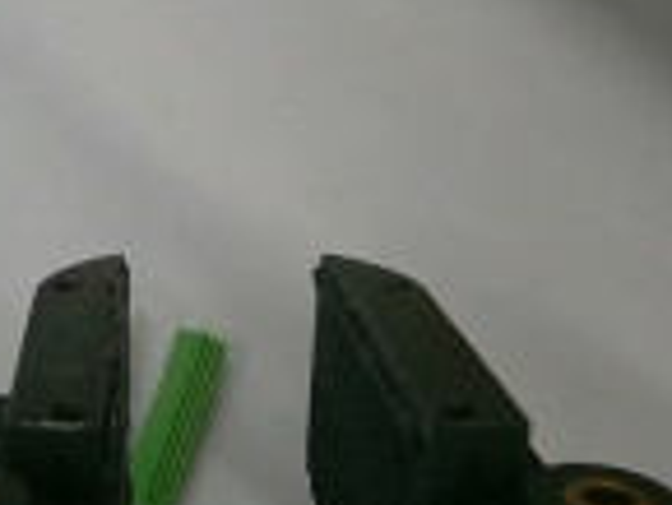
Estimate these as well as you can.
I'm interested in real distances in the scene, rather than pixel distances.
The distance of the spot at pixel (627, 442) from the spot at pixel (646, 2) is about 3in.
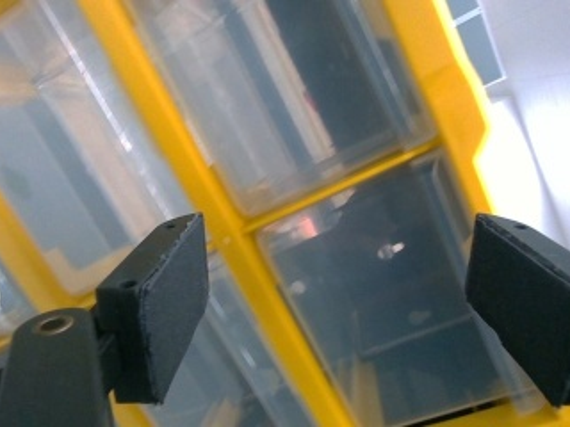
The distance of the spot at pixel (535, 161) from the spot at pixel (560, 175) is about 6in.
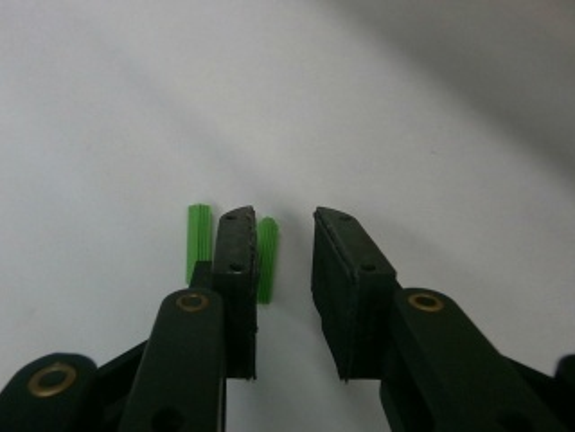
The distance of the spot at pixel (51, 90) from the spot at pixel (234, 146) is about 3in.
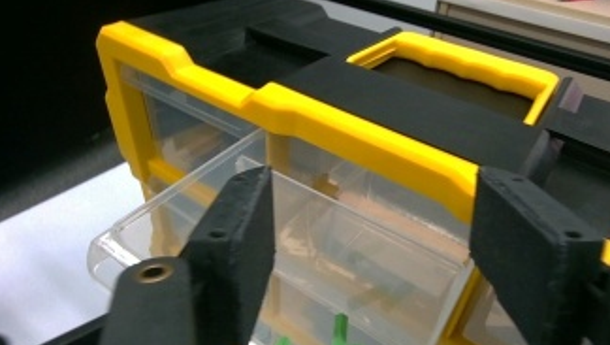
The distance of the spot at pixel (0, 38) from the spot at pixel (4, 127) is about 9in.
